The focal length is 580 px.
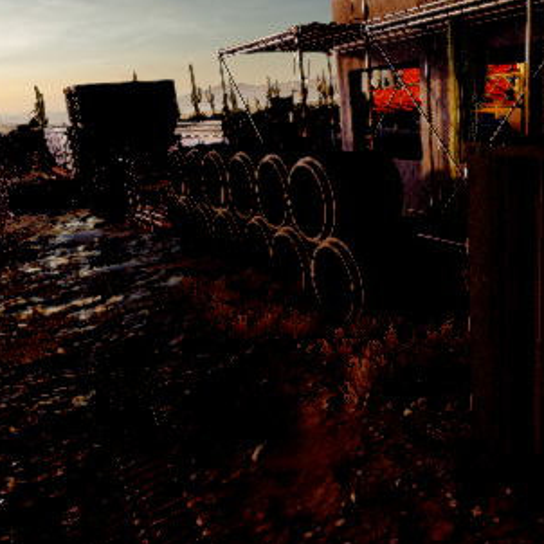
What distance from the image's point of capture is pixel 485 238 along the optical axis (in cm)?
408

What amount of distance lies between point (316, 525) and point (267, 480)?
32.3 inches

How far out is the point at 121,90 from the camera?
1516 inches

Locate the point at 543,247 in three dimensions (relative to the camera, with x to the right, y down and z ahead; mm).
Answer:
(1873, -170, 3718)

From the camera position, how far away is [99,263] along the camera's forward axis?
1351 cm

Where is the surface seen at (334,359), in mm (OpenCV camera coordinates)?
(791, 1038, 6861)

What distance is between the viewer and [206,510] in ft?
16.0

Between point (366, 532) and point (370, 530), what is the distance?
1.2 inches

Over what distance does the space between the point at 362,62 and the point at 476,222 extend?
11.2 m

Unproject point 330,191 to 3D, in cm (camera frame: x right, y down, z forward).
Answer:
(84, -109, 770)

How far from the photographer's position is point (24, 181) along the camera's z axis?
113 feet

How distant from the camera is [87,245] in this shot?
15.9m

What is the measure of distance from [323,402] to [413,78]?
43791 mm

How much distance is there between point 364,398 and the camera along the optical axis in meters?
5.85

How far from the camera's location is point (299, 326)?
25.2ft

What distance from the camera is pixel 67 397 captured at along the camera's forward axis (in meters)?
7.29

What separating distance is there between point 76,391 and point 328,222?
3795mm
